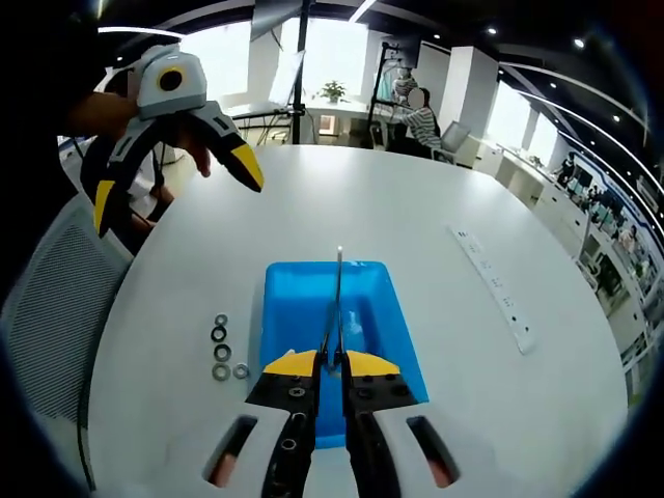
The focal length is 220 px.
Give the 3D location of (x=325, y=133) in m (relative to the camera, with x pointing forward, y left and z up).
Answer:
(3.189, 0.131, 1.958)

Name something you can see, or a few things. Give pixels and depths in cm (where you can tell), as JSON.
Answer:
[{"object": "metal tweezers", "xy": [337, 301]}, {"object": "container", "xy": [361, 301], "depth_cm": 24.8}]

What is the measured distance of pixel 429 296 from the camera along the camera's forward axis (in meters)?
0.269

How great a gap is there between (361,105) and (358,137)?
18.63 inches

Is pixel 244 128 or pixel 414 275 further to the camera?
pixel 244 128

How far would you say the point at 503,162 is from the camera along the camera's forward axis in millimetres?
2037

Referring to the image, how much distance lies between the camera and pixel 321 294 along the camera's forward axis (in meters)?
0.242

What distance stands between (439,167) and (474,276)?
55.7cm

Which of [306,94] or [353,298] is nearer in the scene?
[353,298]

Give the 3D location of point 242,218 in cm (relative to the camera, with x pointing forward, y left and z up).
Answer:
(34.8, 15.5, 6.0)

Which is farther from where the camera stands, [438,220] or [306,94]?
[306,94]

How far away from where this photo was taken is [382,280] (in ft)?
0.729

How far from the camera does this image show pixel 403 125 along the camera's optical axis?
6.306 ft

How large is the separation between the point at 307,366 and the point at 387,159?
0.706 metres

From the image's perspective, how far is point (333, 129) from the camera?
3.088m

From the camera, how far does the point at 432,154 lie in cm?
184.7

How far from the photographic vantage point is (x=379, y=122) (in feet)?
6.404

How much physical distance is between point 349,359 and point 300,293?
5.78 inches
